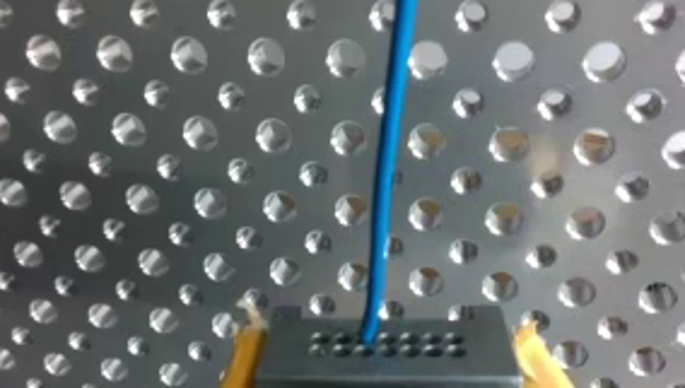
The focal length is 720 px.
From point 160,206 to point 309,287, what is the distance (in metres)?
0.05

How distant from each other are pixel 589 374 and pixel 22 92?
17.3 cm

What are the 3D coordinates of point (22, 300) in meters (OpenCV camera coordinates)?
(-0.100, 0.033, 0.231)

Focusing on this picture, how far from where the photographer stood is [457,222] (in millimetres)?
189

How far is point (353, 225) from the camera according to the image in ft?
0.64

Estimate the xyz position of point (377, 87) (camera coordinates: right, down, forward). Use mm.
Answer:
(9, -26, 179)

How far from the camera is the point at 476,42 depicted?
0.17 m

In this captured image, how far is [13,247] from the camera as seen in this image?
0.22 metres

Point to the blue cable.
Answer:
(387, 143)

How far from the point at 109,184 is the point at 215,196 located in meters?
0.03

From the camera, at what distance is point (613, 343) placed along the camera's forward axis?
19.2 cm

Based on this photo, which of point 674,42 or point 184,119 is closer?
point 674,42

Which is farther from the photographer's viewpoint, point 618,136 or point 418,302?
point 418,302

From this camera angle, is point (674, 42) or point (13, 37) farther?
point (13, 37)

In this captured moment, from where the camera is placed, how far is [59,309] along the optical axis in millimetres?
229

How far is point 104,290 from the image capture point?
0.729 ft

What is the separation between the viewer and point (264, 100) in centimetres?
18.7

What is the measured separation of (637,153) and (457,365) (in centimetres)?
9.5
